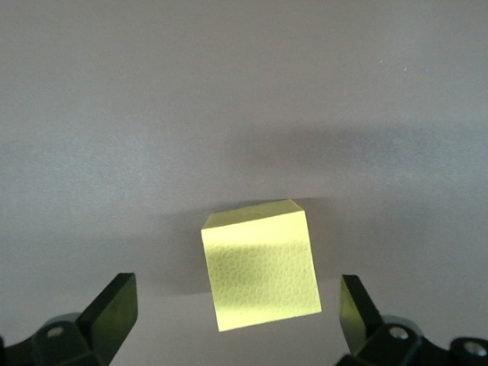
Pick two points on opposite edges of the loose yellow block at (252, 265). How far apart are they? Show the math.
Actual span ~ 6.0 cm
Edges: (207, 274), (312, 254)
Span in the image = sqrt((312 - 207)**2 + (274 - 254)**2) = 107 px
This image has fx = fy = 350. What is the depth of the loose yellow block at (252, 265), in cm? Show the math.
Depth = focal length * actual span / span in the image = 350 * 6.0 / 107 = 19.6 cm
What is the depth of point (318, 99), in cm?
26.1
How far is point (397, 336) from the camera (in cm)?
10.3
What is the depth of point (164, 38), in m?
0.255
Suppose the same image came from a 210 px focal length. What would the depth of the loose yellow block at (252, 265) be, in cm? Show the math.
Depth = focal length * actual span / span in the image = 210 * 6.0 / 107 = 11.8 cm
